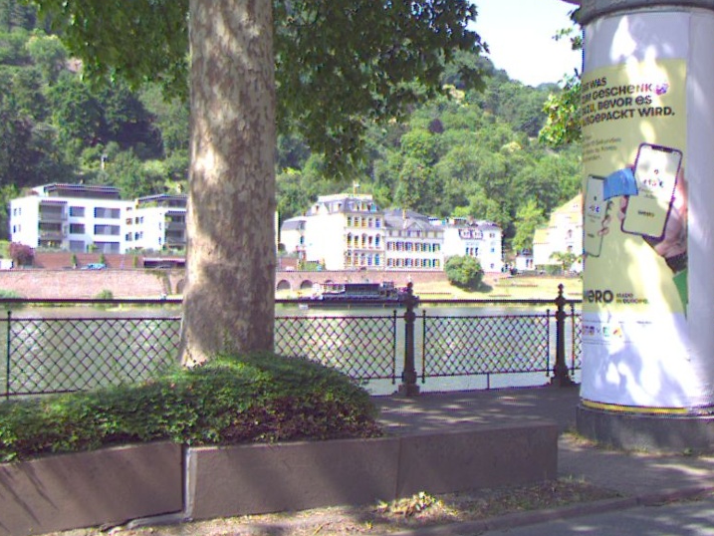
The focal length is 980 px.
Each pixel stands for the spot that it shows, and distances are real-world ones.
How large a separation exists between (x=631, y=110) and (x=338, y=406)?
4.14 metres

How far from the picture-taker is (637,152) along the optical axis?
29.0 feet

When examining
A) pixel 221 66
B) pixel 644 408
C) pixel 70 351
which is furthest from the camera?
pixel 70 351

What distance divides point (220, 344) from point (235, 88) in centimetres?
168

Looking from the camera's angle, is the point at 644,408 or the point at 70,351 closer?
the point at 644,408

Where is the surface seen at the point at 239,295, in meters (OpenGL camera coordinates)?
(-0.83, -0.19, -6.81)

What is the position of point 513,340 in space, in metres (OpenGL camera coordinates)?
(2.01, -0.90, -12.96)

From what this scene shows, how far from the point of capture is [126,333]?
9881 millimetres

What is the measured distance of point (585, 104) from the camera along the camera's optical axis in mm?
9192

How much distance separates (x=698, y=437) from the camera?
8.85 metres

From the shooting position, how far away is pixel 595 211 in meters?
9.06

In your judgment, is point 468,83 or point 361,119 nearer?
point 468,83

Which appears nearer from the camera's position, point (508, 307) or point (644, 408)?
point (644, 408)

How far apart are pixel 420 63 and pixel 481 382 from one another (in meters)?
4.85

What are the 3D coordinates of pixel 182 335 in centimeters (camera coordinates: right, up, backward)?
(-121, -45, -673)

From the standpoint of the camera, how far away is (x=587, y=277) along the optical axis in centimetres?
914

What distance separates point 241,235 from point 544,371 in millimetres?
7455

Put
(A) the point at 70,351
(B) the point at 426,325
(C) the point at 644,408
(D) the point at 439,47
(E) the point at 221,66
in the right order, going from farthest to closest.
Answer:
(D) the point at 439,47, (B) the point at 426,325, (A) the point at 70,351, (C) the point at 644,408, (E) the point at 221,66

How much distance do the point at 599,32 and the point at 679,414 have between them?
11.0 feet

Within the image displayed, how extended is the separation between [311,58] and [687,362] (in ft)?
22.0

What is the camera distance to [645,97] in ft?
29.0

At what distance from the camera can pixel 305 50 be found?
14027mm

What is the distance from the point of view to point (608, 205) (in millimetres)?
8956
